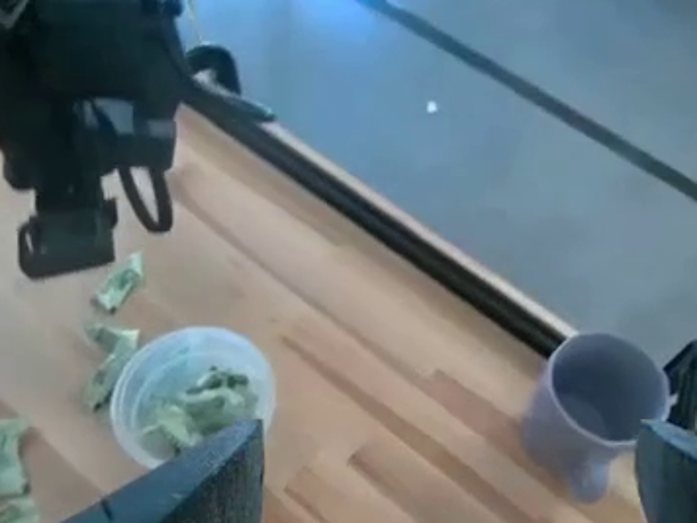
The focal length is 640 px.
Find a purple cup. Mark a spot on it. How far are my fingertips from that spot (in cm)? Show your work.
Where the fingertips would meet: at (462, 443), depth: about 10.9 cm
Purple cup: at (600, 392), depth: about 49.2 cm
Ahead = object depth - fingertip depth = 49.2 - 10.9 = 38.3 cm
Right of the fingertips: about 14.3 cm
Down from the fingertips: about 2.6 cm
Total distance = sqrt(ahead^2 + right^2 + down^2) = sqrt(38.3^2 + 14.3^2 + 2.6^2) = 41.0 cm
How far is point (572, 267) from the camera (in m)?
1.676
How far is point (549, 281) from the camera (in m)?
1.645
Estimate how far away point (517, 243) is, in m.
1.701
